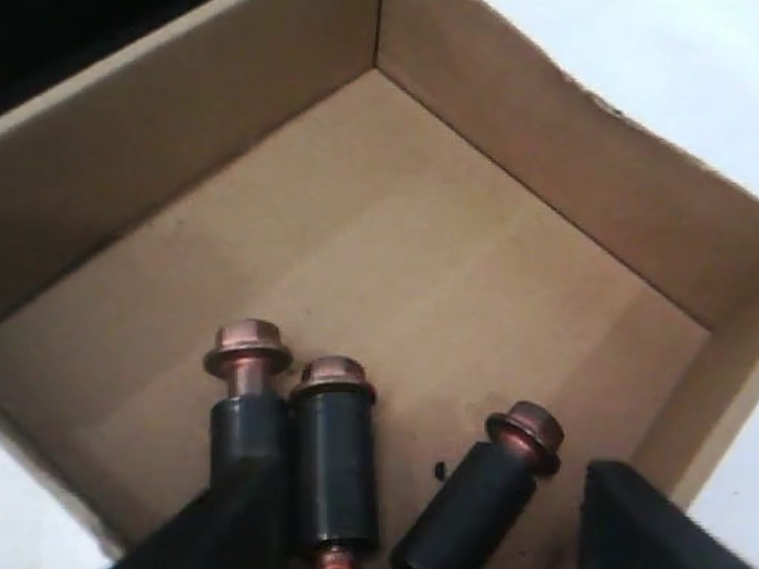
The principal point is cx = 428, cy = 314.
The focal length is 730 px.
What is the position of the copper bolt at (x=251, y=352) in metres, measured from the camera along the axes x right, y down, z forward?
(-0.041, 0.009, 0.172)
